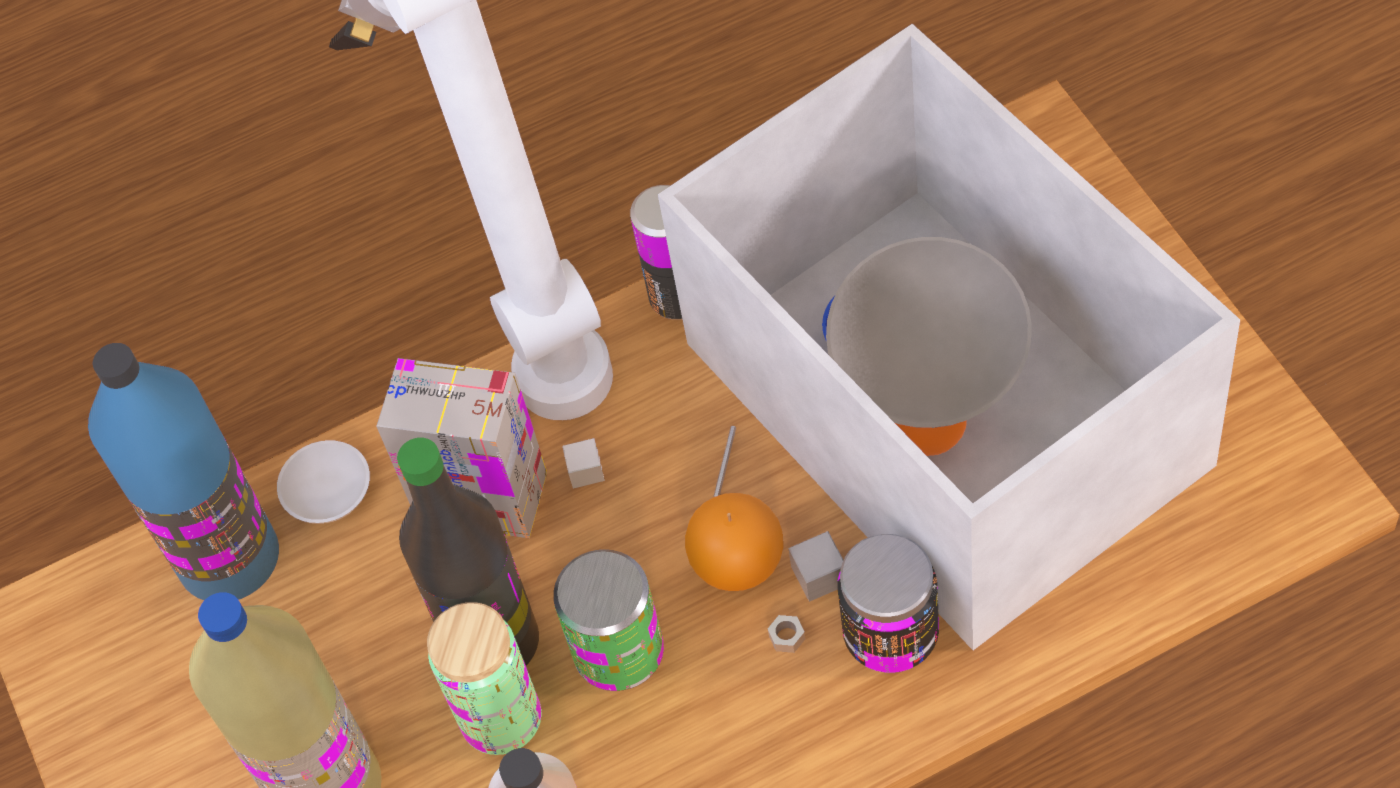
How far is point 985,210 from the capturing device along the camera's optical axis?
6.647ft

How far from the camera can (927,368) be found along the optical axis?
1.949 meters

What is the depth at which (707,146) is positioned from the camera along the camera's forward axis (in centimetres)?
312.9

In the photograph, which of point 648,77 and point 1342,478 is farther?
point 648,77

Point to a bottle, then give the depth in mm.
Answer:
(180, 475), 1819 mm

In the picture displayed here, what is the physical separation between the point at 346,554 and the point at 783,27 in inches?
56.32

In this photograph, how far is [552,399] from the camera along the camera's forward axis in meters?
2.020

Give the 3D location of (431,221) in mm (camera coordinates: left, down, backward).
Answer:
(349, -224, -3112)

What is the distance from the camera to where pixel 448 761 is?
189.4cm

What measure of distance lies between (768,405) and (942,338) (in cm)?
15.3

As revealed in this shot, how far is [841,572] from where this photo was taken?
1831 millimetres

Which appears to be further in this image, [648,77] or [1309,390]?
[648,77]

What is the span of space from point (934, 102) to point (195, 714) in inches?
30.94

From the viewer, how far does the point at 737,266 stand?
6.052 ft

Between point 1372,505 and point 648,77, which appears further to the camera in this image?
point 648,77

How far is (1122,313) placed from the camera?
1.917 metres

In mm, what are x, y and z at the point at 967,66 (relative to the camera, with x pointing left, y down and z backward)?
(-353, -432, -3153)

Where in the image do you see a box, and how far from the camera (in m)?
(469, 434), 1.859 m

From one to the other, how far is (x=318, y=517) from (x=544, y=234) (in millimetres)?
329
